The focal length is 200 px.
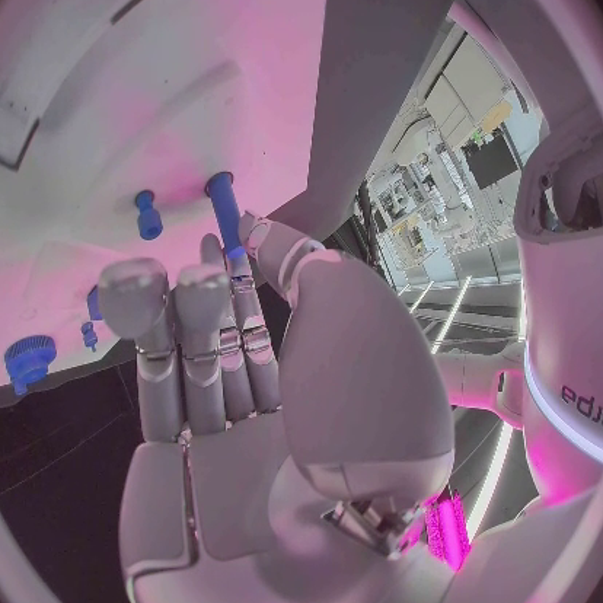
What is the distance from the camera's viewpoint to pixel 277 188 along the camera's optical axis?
0.621ft

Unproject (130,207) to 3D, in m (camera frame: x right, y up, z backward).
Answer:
(-0.099, 0.044, -0.082)

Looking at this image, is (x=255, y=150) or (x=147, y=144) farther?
(x=255, y=150)

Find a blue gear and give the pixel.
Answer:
[29,360]

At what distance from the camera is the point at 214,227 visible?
0.169m

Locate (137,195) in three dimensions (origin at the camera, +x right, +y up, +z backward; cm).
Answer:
(-9.2, 4.8, -8.1)

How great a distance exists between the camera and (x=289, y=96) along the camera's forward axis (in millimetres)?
98

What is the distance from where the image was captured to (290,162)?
0.163 m

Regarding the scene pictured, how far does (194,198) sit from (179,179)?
2.3 cm

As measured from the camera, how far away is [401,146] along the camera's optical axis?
1.875 meters

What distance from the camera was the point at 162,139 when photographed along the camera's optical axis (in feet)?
0.222

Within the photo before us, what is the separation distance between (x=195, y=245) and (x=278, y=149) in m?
0.106

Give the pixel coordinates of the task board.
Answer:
(93, 121)

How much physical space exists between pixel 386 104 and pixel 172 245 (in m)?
0.239

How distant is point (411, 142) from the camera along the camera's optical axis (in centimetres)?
177.0

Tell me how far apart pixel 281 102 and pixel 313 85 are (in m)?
0.025

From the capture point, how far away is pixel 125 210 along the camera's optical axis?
0.268ft

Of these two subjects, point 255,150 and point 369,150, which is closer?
point 255,150

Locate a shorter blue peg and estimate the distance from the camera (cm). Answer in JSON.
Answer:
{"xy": [147, 213], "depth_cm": 8.0}

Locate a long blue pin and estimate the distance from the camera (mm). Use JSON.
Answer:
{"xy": [222, 216], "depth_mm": 113}
